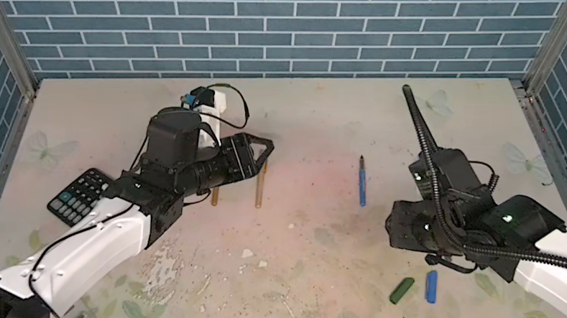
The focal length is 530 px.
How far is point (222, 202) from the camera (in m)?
1.030
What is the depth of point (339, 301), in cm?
91.0
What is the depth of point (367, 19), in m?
1.137
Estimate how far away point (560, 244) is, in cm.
52.7
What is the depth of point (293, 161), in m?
1.095
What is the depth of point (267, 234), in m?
0.991
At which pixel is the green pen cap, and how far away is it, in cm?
(405, 285), 91.9 cm
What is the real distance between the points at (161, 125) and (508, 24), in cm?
86.1
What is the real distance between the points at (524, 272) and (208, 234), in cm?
58.7
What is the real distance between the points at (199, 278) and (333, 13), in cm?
60.1
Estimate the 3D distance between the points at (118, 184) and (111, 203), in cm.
4.4
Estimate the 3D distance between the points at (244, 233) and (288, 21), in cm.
46.4
